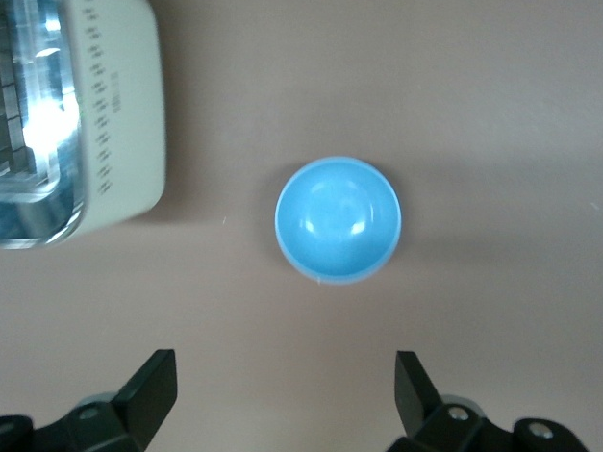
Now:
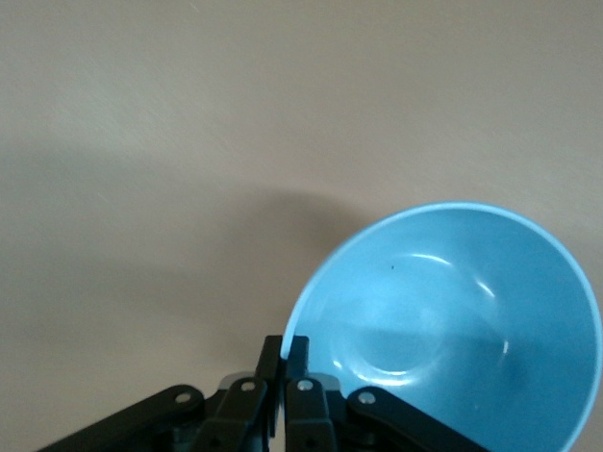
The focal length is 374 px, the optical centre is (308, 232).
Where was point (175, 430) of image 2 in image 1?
on the gripper
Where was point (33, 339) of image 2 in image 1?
[353, 295]
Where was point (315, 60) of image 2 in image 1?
[496, 107]
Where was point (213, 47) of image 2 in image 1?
[437, 113]
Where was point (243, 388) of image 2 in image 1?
on the gripper
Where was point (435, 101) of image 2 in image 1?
[569, 115]
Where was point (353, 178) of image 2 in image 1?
[525, 169]
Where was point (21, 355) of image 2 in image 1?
[347, 305]
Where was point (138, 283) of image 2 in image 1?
[409, 253]
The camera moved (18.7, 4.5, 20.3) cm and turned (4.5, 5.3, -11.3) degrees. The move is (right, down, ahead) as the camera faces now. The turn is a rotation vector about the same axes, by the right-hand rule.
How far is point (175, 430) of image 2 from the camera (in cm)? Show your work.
In image 1: it moves with the camera, so can't triangulate
Depth by eye ≈ 10.4 cm
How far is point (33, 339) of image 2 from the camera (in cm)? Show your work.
In image 1: (353, 295)
Lens distortion: small
With the camera's turn undone = (353, 295) rotated by (-4.5, -5.3, 11.3) degrees = (303, 329)
Disparity in x = 303 - 33 = 270 px
Pixels from centre = 303 - 308 = -5 px
Depth = (focal length × move right - pixels from centre × move ahead) / disparity = (374 × 18.7 - (-5) × 20.3) / 270 = (6993.8 - (-101.5)) / 270 = 7095.3 / 270 = 26.3 cm
